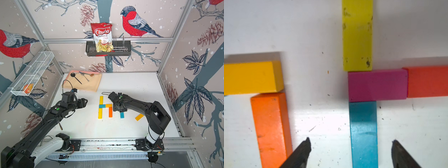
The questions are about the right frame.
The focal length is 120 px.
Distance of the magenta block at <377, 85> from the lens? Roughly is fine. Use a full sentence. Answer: Seen from the camera, the magenta block at <377, 85> lies at a depth of 119 mm.
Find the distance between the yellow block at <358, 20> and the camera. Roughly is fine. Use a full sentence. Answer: The distance between the lens and the yellow block at <358, 20> is 108 mm.
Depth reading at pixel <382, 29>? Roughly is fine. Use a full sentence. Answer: From the look of it, pixel <382, 29> is 120 mm from the camera.
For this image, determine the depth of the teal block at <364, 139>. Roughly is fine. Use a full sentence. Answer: In camera coordinates, the teal block at <364, 139> has a depth of 131 mm.
